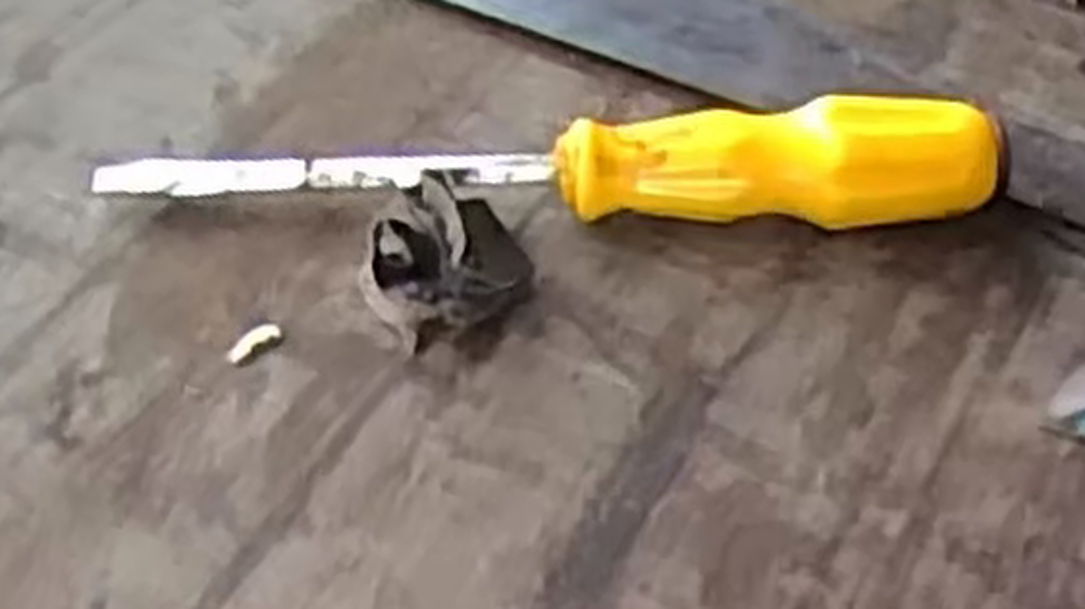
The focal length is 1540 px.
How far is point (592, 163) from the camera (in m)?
0.340
